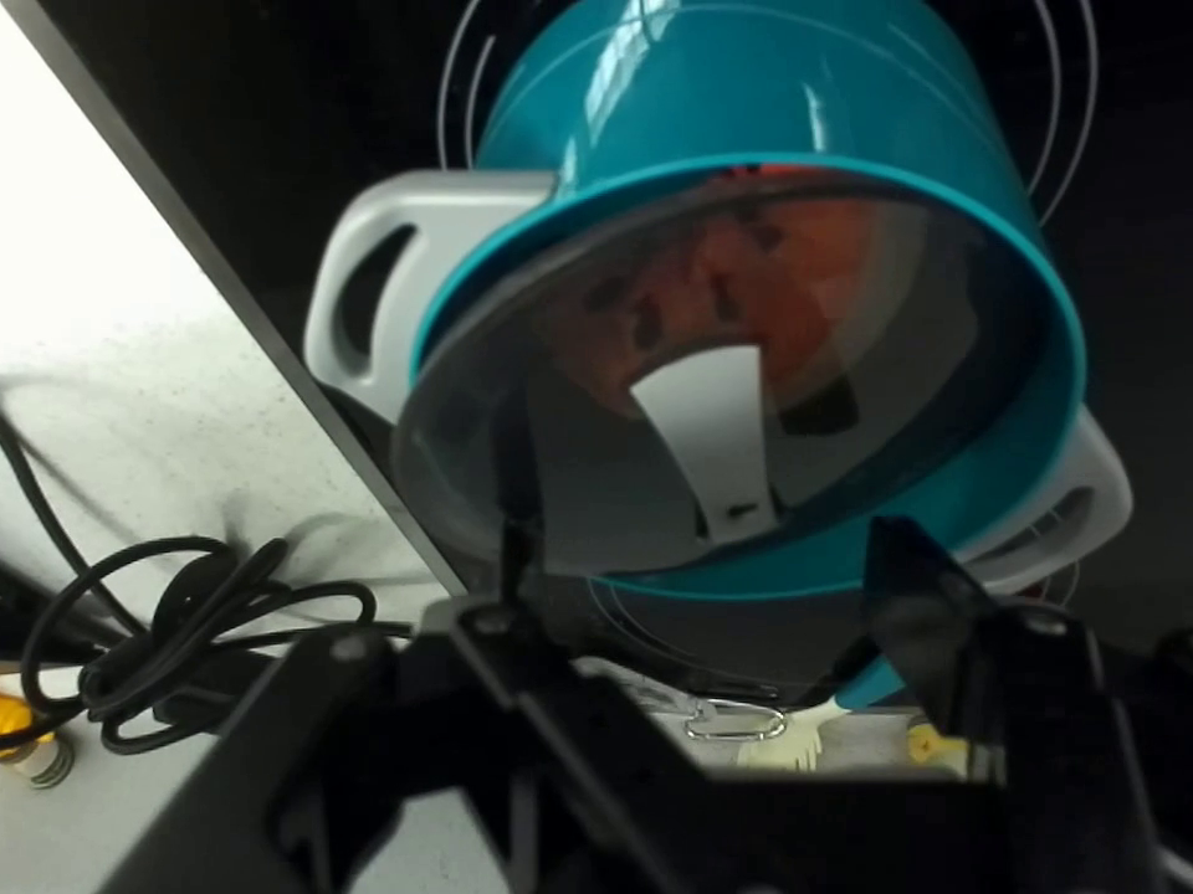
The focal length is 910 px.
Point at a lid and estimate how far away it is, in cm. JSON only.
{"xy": [730, 368], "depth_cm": 14.0}
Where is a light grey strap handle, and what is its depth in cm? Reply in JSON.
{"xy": [454, 206], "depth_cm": 12.6}
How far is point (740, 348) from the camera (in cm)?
13.8
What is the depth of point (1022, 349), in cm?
14.5
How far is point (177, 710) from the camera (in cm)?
45.0
